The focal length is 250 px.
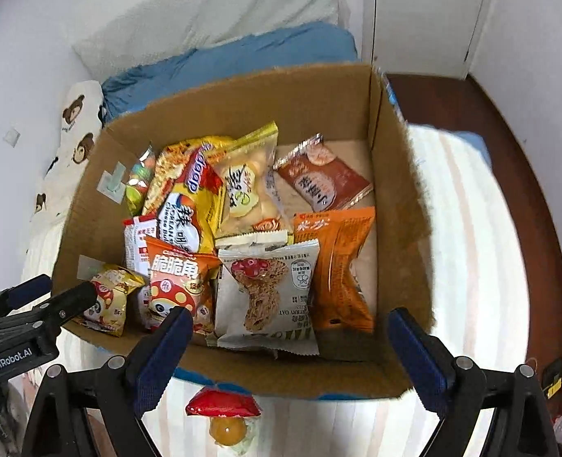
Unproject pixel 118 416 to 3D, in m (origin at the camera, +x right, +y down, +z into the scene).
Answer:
(-0.044, 0.049, 0.042)

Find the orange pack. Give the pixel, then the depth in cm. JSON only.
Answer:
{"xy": [340, 268], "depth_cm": 19.2}

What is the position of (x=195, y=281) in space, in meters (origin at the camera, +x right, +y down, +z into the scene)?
(-0.074, 0.045, 0.206)

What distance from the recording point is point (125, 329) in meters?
0.225

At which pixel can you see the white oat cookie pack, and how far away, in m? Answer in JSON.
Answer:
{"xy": [267, 292], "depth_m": 0.181}

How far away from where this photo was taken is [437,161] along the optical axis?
252 mm

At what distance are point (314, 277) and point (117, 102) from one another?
4.695 feet

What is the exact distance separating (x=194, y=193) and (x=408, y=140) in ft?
0.682

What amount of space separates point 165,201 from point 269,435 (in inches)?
10.64

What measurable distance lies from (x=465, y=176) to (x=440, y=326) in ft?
0.581

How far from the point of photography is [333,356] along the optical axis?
0.664 ft

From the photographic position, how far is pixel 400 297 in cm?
15.8

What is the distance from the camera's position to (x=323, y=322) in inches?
7.86

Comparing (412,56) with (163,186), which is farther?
(412,56)

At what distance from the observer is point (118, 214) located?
0.956 feet

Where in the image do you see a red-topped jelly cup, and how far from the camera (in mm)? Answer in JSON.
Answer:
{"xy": [228, 419], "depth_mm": 193}

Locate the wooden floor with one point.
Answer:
(537, 206)

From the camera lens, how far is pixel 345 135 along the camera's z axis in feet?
0.880

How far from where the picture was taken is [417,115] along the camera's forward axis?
129.6 cm

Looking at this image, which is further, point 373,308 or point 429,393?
point 373,308

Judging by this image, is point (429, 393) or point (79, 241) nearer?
point (429, 393)
